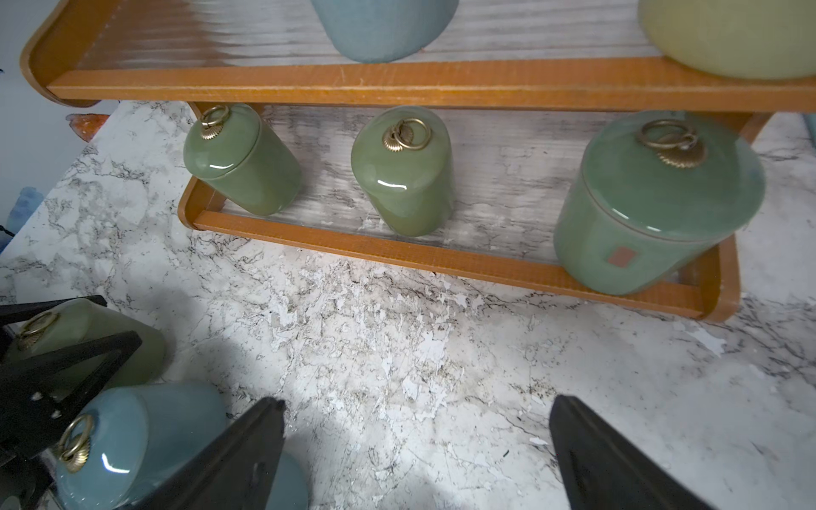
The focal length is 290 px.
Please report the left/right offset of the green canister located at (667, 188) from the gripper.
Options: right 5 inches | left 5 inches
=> right 5 inches
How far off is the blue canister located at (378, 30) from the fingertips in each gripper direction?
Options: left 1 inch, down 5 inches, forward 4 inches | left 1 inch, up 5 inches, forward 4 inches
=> left 1 inch, up 5 inches, forward 4 inches
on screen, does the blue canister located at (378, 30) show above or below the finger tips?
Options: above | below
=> above
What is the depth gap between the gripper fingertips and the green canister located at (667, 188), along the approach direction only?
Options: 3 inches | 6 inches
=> 3 inches
